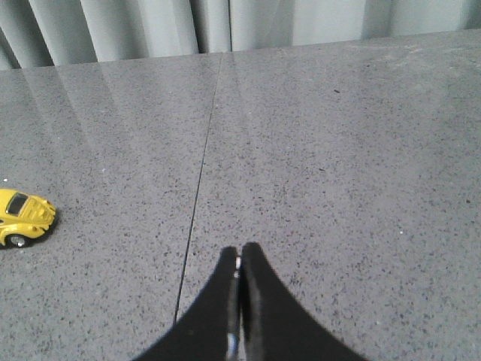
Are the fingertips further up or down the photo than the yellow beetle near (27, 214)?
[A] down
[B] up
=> [A]
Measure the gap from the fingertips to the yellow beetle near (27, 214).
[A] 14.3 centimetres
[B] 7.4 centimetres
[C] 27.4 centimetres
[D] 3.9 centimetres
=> [C]
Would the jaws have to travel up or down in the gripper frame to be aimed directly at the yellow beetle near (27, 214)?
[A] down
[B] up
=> [A]
